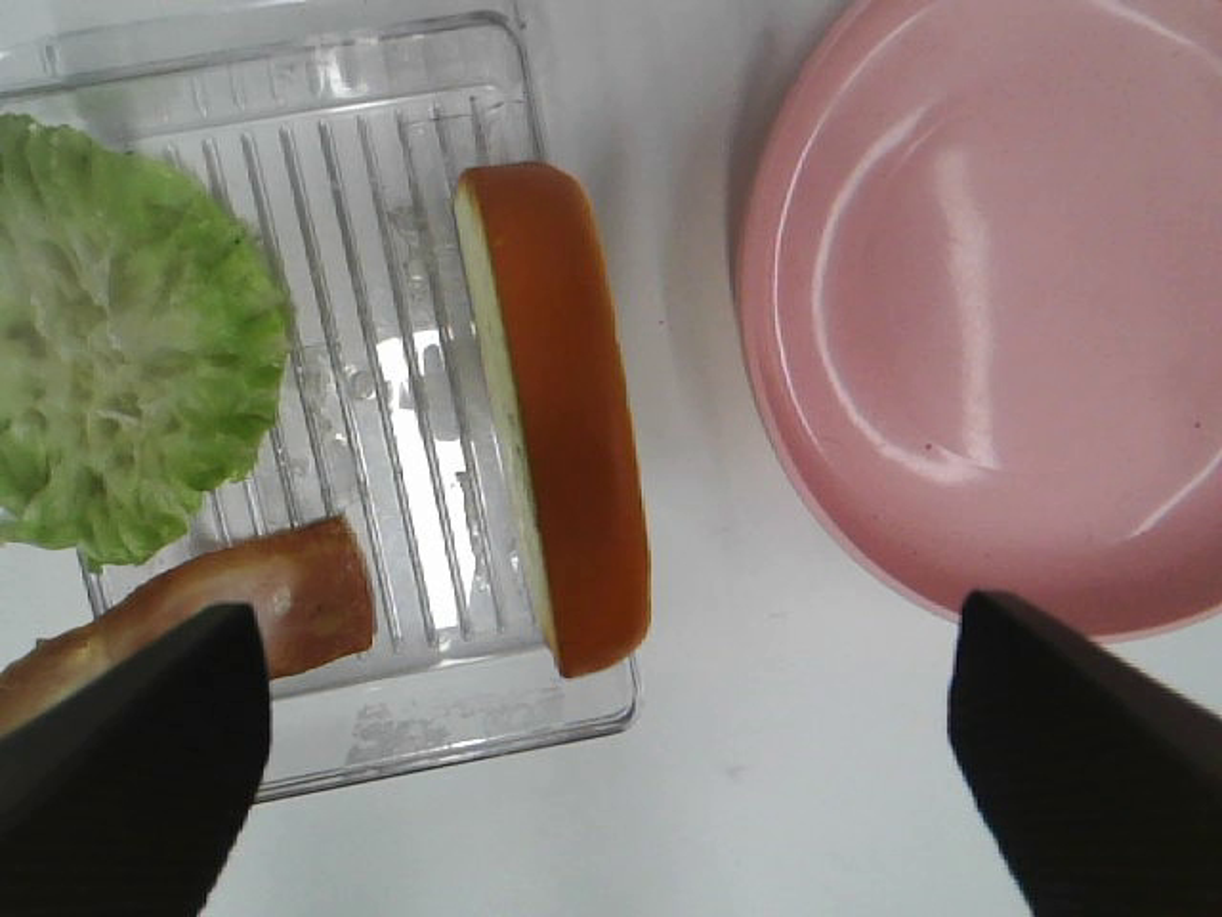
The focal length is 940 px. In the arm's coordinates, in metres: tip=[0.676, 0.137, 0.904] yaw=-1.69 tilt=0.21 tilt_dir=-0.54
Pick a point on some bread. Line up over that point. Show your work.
Bread: pixel (562, 488)
Going straight down, the gripper lands at: (582, 563)
Offset right in the picture ≈ -0.005 m
Offset up in the picture ≈ 0.014 m
Picture right, in the arm's axes = (cos(yaw), sin(yaw)) = (cos(-1.69), sin(-1.69)) = (-0.119, -0.993)
Picture up, in the arm's axes = (-sin(yaw), cos(yaw)) = (0.993, -0.119)
Move = offset right * picture right + offset up * picture up = -0.005 * (-0.119, -0.993) + 0.014 * (0.993, -0.119) = (0.014, 0.003) m
Target = tip + move = (0.676, 0.137) + (0.014, 0.003) = (0.690, 0.140) m
Distance to move = sqrt(0.014^2 + 0.003^2) = 0.014 m
Lined up to begin with (within 0.02 m)? 0.014 < 0.02, so yes
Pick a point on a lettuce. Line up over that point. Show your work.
Lettuce: pixel (123, 362)
Going straight down, the gripper lands at: (582, 563)
Offset right in the picture ≈ -0.116 m
Offset up in the picture ≈ 0.019 m
Picture right, in the arm's axes = (cos(yaw), sin(yaw)) = (cos(-1.69), sin(-1.69)) = (-0.119, -0.993)
Picture up, in the arm's axes = (-sin(yaw), cos(yaw)) = (0.993, -0.119)
Move = offset right * picture right + offset up * picture up = -0.116 * (-0.119, -0.993) + 0.019 * (0.993, -0.119) = (0.033, 0.113) m
Target = tip + move = (0.676, 0.137) + (0.033, 0.113) = (0.709, 0.250) m
Distance to move = sqrt(0.033^2 + 0.113^2) = 0.118 m
Lined up to begin with (within 0.02 m)? 0.118 >= 0.02, so no
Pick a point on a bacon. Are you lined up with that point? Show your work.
Bacon: pixel (316, 591)
Going straight down, the gripper lands at: (582, 563)
Offset right in the picture ≈ -0.070 m
Offset up in the picture ≈ -0.052 m
Picture right, in the arm's axes = (cos(yaw), sin(yaw)) = (cos(-1.69), sin(-1.69)) = (-0.119, -0.993)
Picture up, in the arm's axes = (-sin(yaw), cos(yaw)) = (0.993, -0.119)
Move = offset right * picture right + offset up * picture up = -0.070 * (-0.119, -0.993) + (-0.052) * (0.993, -0.119) = (-0.043, 0.076) m
Target = tip + move = (0.676, 0.137) + (-0.043, 0.076) = (0.633, 0.213) m
Distance to move = sqrt((-0.043)^2 + 0.076^2) = 0.087 m
Lined up (within 0.02 m)? 0.087 >= 0.02, so no
